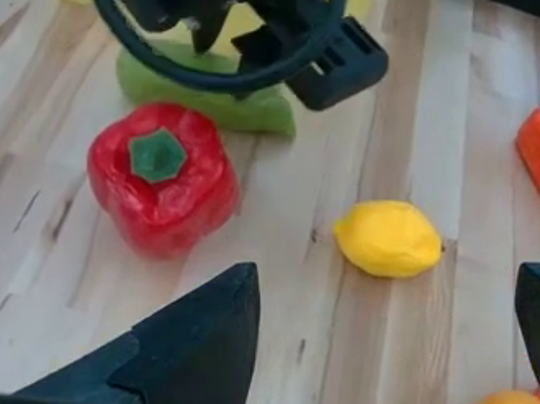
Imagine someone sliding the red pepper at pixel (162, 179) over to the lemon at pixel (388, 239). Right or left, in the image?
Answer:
right
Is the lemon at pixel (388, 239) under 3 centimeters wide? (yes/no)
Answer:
No
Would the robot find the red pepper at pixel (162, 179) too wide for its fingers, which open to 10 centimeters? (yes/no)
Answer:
No
